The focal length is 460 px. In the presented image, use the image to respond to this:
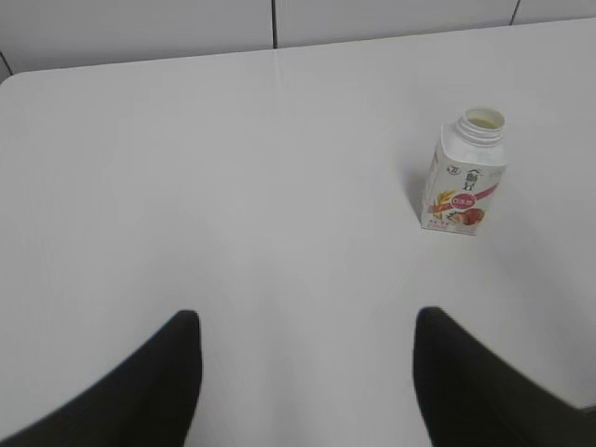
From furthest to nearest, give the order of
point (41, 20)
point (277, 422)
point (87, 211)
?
point (41, 20) → point (87, 211) → point (277, 422)

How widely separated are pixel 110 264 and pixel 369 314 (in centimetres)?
21.6

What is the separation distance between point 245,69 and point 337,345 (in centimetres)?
39.2

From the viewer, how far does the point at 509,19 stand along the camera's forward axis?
66.9cm

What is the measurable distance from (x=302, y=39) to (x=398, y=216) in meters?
0.35

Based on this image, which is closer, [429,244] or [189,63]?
[429,244]

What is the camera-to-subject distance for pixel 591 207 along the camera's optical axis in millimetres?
413

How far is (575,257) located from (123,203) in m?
0.40

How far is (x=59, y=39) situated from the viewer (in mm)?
597

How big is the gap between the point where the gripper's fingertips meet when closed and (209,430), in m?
0.21

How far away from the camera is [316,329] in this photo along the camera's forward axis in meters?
0.34

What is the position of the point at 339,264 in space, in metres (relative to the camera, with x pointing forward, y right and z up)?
(0.378, 0.034, -0.047)

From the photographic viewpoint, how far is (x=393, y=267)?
1.232ft

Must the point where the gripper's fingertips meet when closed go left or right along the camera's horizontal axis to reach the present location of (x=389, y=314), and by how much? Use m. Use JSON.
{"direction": "right", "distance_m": 0.067}

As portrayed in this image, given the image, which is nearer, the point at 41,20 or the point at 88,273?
the point at 88,273

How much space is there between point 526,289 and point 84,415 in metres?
0.36

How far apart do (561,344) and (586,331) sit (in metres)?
0.02

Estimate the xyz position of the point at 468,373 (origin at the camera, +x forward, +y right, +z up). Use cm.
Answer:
(8.8, 3.3, -3.2)

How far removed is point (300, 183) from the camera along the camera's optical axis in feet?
1.45

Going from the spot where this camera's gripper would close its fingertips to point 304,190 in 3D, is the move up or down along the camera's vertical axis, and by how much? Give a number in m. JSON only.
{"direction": "up", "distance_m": 0.052}

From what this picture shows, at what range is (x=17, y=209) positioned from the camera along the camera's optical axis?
427 mm

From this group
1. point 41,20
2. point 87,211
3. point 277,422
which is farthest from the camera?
point 41,20

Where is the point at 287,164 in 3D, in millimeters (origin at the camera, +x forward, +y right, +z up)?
(460, -11, 44)

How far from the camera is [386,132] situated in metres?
0.49

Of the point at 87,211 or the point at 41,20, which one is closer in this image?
the point at 87,211

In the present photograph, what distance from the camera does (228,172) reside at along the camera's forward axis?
1.488 ft

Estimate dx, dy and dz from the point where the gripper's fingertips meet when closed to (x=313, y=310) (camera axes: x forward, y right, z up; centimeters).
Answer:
(23.0, 0.9, -4.3)
